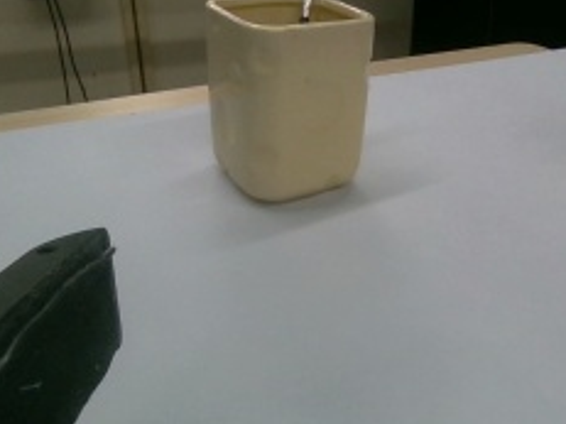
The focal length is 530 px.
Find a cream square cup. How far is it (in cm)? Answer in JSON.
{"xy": [287, 91], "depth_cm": 28.7}
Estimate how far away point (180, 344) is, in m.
0.23
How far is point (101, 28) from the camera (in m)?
1.38
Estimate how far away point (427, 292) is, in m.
0.27
